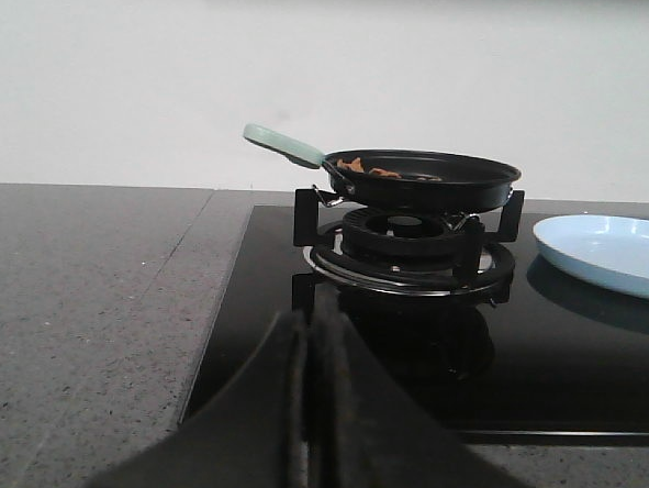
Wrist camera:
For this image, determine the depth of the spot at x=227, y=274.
The depth is 44.7cm.
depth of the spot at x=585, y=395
The depth is 29.2cm.
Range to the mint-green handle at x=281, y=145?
Depth: 38.2cm.
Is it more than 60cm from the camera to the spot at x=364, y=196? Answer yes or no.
no
